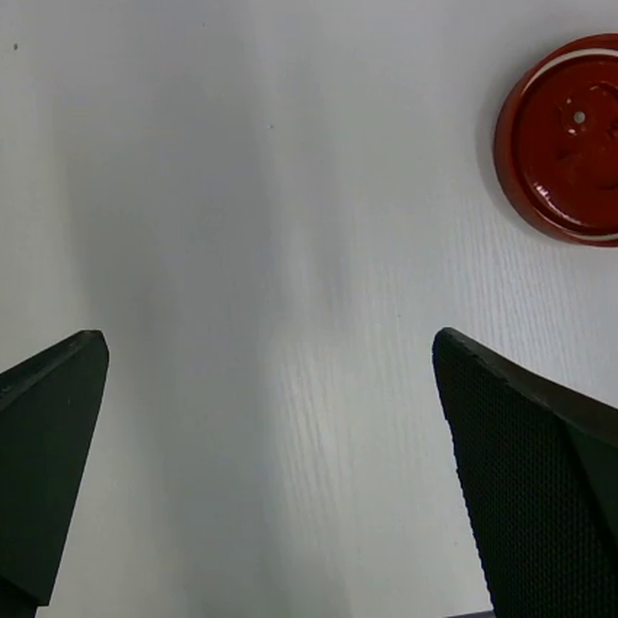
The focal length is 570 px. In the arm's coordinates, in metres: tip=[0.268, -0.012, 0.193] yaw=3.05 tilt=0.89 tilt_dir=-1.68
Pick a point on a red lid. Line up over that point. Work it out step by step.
Red lid: pixel (607, 130)
Where the gripper would land: (264, 308)
Offset right in the picture: about 0.197 m
Offset up in the picture: about 0.099 m
Picture right, in the arm's axes = (cos(yaw), sin(yaw)) = (cos(3.05), sin(3.05)) = (-0.996, 0.091)
Picture up, in the arm's axes = (-sin(yaw), cos(yaw)) = (-0.091, -0.996)
Move = offset right * picture right + offset up * picture up = 0.197 * (-0.996, 0.091) + 0.099 * (-0.091, -0.996) = (-0.205, -0.081) m
Goal = tip + move = (0.268, -0.012) + (-0.205, -0.081) = (0.063, -0.093) m
Length of the move = sqrt((-0.205)^2 + (-0.081)^2) = 0.220 m
Already lined up (within 0.02 m)? 0.220 >= 0.02, so no
